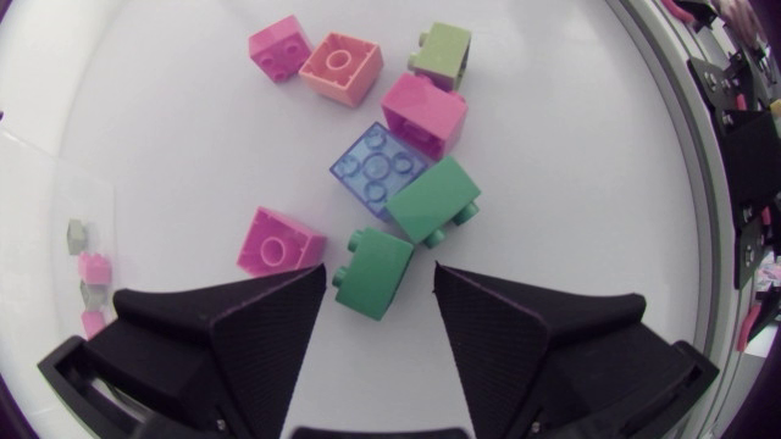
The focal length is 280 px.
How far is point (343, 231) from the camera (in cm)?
13.4
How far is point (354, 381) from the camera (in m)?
0.120
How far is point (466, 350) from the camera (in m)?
0.074
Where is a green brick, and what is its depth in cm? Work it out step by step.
Pixel: (370, 274)
Opposite edges: (349, 262), (398, 283)
Span in pixels = √((398 - 349)² + (283 - 262)²) = 53 px
Real span ≈ 2.0 cm
Distance = focal length × real span / span in pixels = 280 × 2.0 / 53 = 10.6 cm
